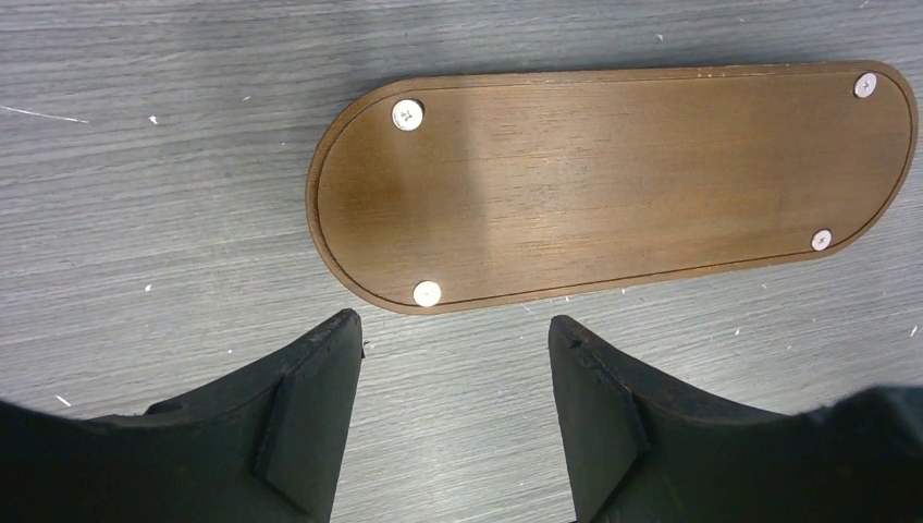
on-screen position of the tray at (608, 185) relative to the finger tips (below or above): above
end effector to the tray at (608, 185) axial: 8 centimeters
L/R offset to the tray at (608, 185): 7 centimeters to the right
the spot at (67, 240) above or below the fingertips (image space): above
